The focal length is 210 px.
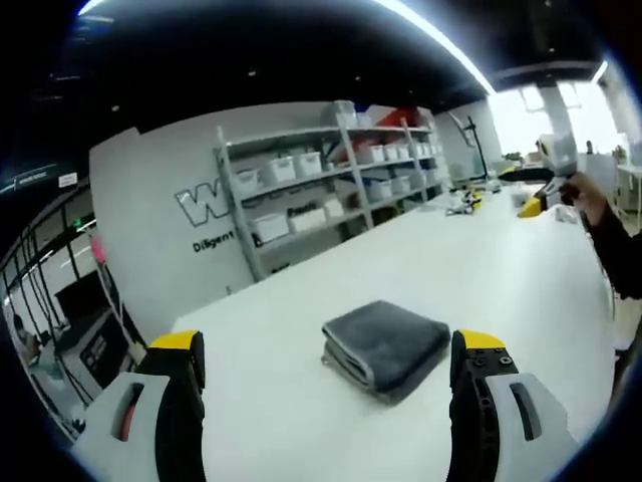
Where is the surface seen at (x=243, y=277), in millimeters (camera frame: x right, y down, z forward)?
(-1165, 533, 2860)

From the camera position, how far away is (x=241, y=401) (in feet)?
0.957

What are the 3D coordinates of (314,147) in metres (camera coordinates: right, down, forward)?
(-0.166, -1.512, 3.228)

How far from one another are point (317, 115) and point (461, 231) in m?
3.505

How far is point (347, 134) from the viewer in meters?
2.745

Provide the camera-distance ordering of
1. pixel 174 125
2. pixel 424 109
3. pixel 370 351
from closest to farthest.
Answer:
pixel 370 351
pixel 174 125
pixel 424 109

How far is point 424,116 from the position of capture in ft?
14.600

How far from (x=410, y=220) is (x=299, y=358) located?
1.124 meters

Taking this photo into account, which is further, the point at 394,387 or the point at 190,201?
the point at 190,201

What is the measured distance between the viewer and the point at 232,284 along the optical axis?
2779 millimetres

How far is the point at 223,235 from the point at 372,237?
2.285 meters

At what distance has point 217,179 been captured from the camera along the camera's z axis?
264.4 centimetres

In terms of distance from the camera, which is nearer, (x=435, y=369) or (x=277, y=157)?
(x=435, y=369)

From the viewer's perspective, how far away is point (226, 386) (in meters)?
0.336

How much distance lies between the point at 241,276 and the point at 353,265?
2435 millimetres

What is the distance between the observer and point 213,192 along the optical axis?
103.38 inches

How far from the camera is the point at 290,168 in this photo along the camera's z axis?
7.963 ft
